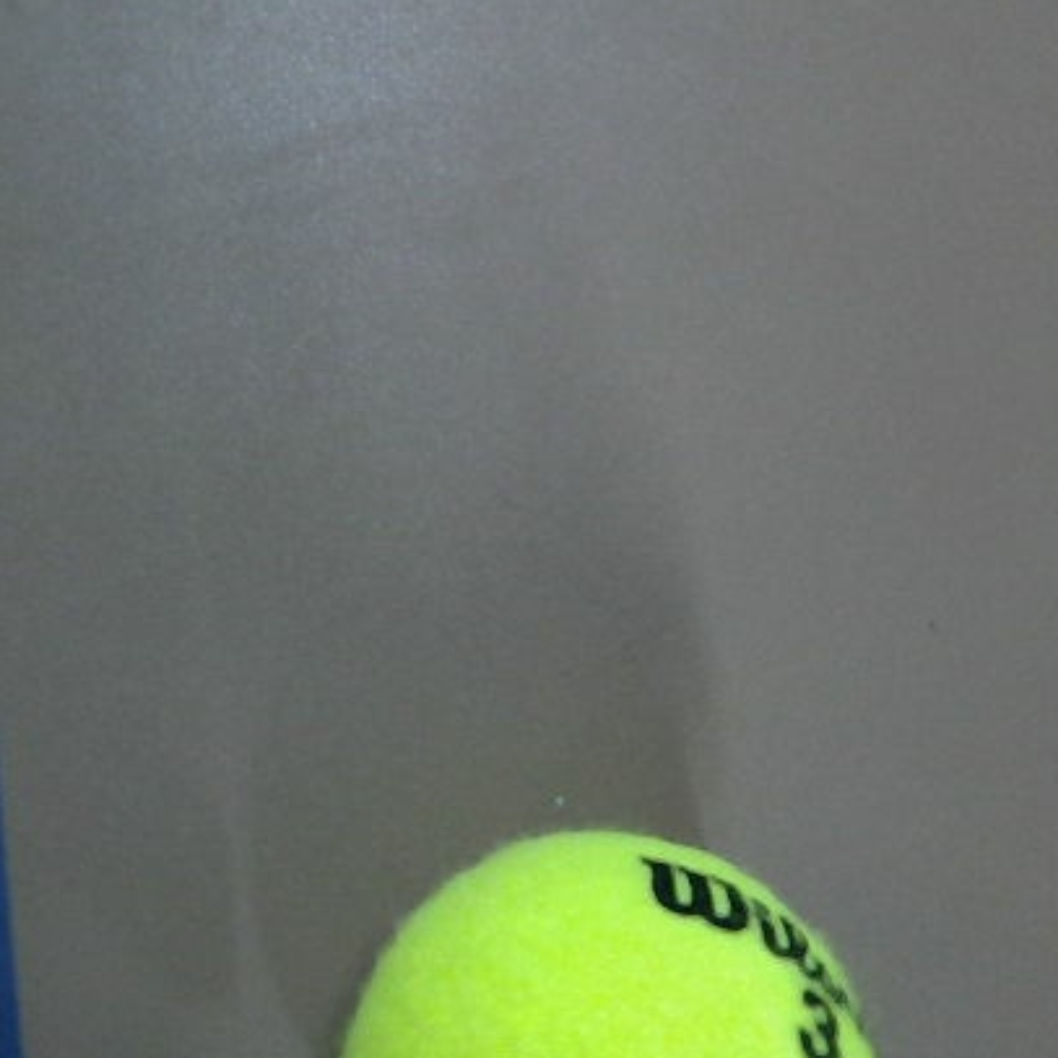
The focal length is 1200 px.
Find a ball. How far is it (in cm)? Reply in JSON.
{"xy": [596, 973], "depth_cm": 14.4}
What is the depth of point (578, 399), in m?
0.20
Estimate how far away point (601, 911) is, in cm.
15.2
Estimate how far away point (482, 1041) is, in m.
0.14
